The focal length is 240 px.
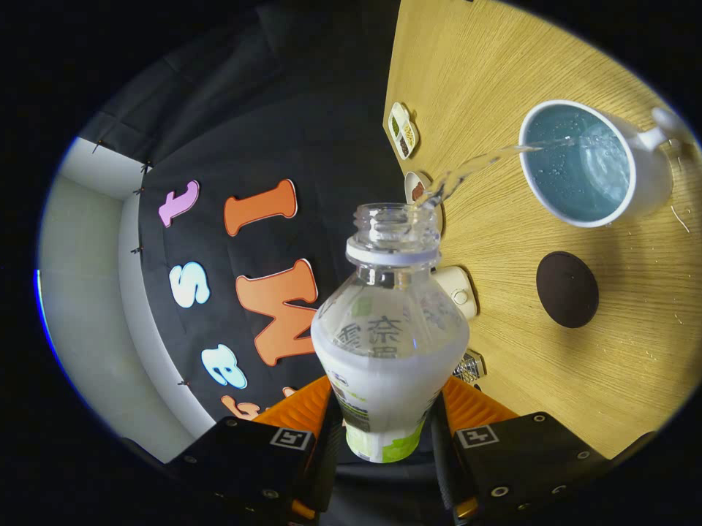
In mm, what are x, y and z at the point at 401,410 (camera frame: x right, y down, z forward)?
(19, 71, 81)

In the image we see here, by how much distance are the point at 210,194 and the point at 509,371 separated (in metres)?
1.247

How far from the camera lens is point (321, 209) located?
2.618 feet

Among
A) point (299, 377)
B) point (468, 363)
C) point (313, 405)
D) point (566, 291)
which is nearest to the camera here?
point (313, 405)

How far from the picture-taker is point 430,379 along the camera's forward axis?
72 millimetres

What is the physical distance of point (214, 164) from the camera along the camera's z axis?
2.951 feet

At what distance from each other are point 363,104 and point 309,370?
4.033ft

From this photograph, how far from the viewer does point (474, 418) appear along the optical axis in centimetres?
7.1

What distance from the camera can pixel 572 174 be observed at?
0.117 meters

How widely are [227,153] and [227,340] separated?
921mm

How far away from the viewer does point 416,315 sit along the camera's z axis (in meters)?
0.077

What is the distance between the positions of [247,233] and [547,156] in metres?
0.888

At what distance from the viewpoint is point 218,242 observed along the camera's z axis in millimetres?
848

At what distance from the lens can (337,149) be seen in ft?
2.666

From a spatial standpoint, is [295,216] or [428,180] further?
[295,216]

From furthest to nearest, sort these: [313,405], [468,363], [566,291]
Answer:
[468,363] > [566,291] > [313,405]

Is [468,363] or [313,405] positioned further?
[468,363]

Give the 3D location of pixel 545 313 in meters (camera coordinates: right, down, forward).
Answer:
(0.294, 0.086, 0.269)

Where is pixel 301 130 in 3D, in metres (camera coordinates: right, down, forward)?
(-0.228, -0.632, 0.844)

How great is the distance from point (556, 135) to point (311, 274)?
742 millimetres

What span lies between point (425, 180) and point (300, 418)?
60.1 cm

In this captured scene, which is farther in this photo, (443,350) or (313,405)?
(313,405)

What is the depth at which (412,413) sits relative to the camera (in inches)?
3.33
